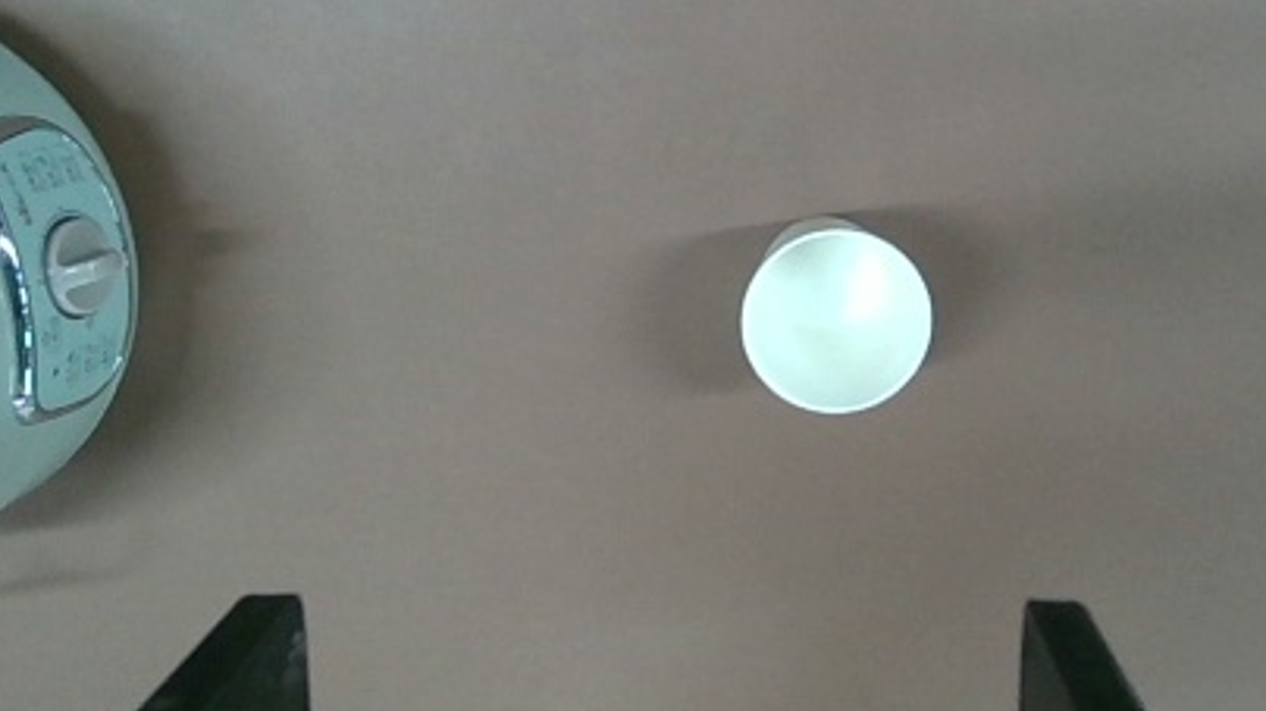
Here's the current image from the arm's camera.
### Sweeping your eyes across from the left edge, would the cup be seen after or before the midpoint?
after

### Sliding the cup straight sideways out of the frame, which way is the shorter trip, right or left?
right

